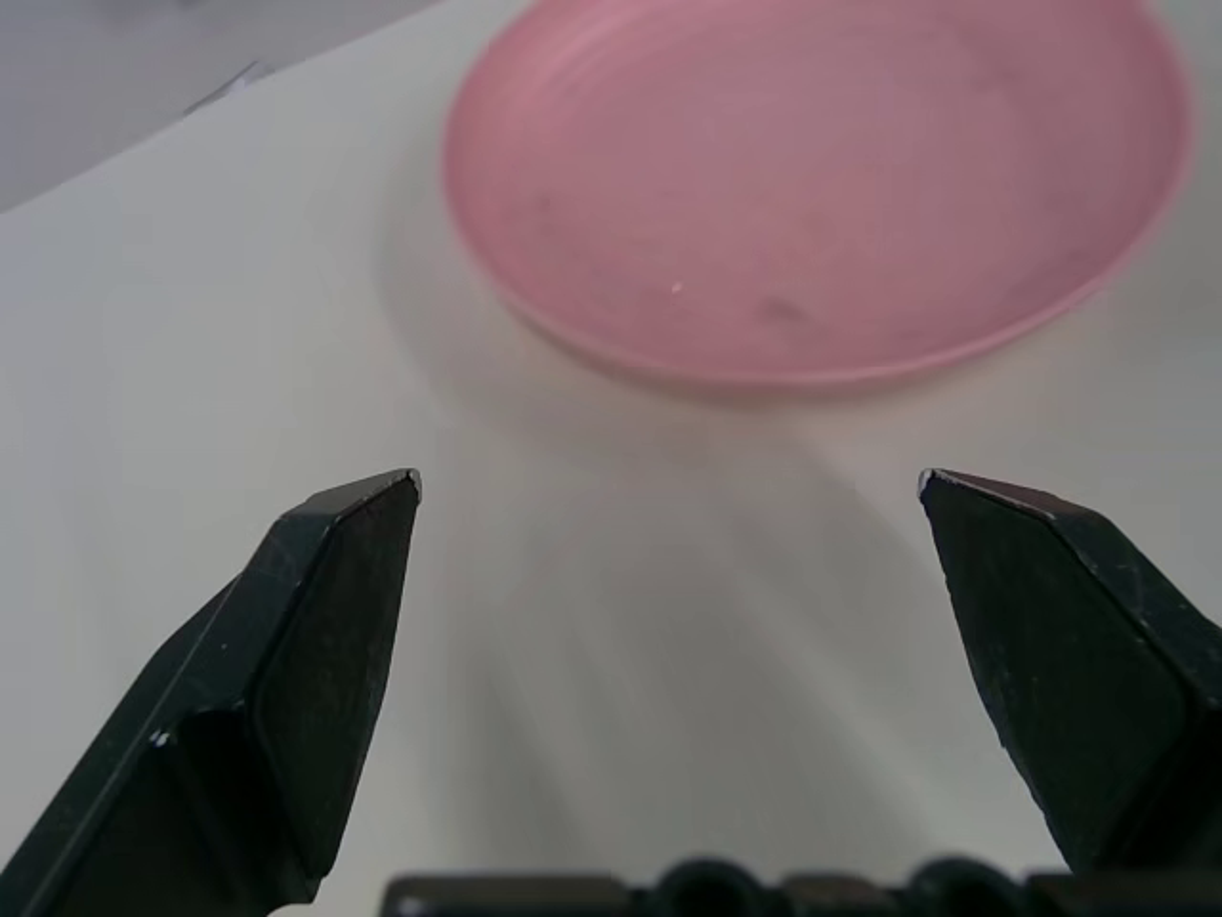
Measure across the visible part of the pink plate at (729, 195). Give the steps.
True size ≈ 18.7 cm
Opposite edges: (447, 195), (1171, 195)
Size in the image = 1171 - 447 = 724 px
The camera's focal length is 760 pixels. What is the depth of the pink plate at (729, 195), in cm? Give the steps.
Depth = focal length × true size / size in the image = 760 × 18.7 / 724 = 19.6 cm
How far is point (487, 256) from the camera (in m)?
0.211
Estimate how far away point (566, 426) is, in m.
0.186
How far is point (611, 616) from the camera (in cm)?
16.0
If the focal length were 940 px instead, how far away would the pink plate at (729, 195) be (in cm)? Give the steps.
Depth = focal length × true size / size in the image = 940 × 18.7 / 724 = 24.3 cm
